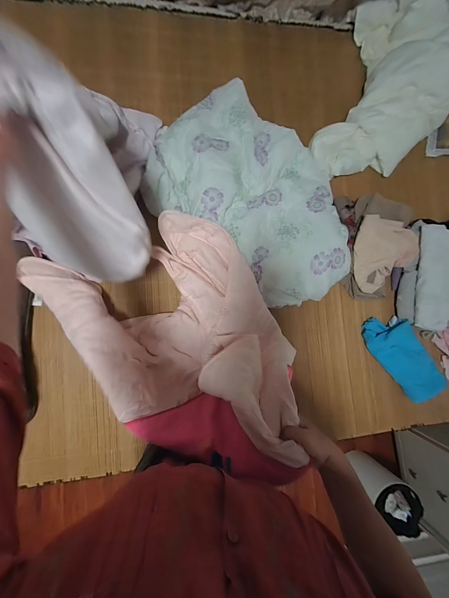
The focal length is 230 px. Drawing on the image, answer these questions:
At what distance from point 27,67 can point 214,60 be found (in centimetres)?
77.9

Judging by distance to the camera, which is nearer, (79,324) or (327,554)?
(327,554)

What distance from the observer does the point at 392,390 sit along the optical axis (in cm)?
83.1

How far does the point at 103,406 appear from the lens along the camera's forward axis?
0.70m

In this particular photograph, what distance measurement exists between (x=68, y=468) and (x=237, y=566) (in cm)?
68.6

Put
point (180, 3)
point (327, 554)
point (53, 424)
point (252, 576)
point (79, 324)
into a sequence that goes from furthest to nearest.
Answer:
point (180, 3) → point (53, 424) → point (79, 324) → point (327, 554) → point (252, 576)

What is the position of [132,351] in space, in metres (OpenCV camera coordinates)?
(-0.258, 0.146, 0.656)

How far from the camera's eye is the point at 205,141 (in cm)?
69.1

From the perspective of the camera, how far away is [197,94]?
31.61 inches

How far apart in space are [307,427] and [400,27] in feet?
4.20

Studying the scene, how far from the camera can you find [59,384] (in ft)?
2.23

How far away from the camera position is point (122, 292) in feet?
2.40

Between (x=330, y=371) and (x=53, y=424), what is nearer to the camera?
(x=53, y=424)

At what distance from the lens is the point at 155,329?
695mm

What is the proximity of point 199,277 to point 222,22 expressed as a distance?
88.1cm

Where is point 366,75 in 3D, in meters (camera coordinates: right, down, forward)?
(0.514, -0.810, 0.846)

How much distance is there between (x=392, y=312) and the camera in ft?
2.74

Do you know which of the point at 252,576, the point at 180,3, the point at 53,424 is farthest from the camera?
the point at 180,3

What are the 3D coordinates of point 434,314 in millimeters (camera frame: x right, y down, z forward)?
(745, 56, 829)

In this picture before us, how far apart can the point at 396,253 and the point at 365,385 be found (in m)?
0.46

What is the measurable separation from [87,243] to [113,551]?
473 mm

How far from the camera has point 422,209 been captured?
85.8 centimetres
